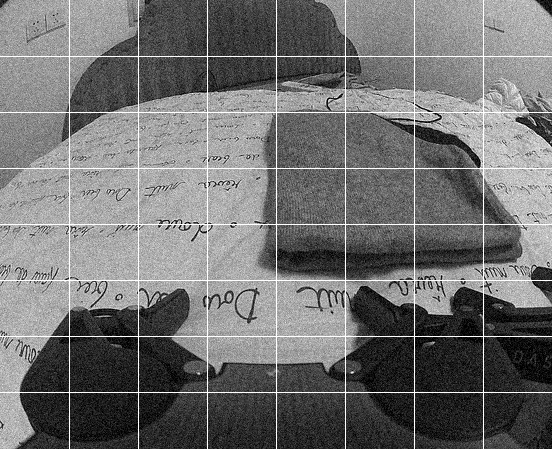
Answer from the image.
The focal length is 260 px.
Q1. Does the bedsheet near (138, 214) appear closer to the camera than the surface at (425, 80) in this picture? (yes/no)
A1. Yes

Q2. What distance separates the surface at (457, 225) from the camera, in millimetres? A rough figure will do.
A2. 152

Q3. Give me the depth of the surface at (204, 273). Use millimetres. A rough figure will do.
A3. 159

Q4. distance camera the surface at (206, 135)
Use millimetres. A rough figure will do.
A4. 373

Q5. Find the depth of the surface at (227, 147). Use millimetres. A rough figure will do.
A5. 326

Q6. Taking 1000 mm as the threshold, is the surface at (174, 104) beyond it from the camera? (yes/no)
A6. No

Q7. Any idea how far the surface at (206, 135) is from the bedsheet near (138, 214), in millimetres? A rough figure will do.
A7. 211

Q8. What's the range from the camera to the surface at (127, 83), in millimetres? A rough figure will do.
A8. 778

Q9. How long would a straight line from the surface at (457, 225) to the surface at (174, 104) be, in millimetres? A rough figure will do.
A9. 692

